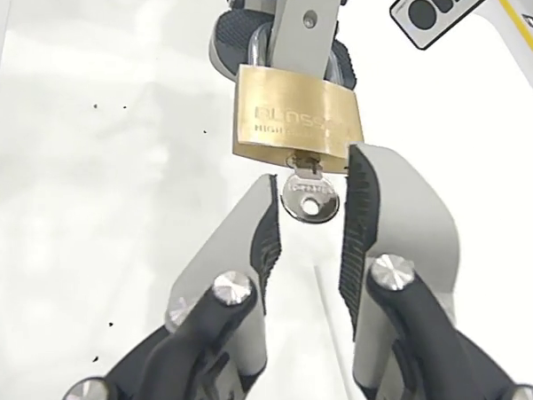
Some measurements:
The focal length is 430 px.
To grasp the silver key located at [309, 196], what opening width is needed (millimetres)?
18 mm
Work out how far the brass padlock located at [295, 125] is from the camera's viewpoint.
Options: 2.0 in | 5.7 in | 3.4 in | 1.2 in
5.7 in
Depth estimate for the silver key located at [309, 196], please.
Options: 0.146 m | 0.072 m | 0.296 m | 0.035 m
0.146 m
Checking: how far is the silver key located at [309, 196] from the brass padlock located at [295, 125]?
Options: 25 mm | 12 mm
25 mm
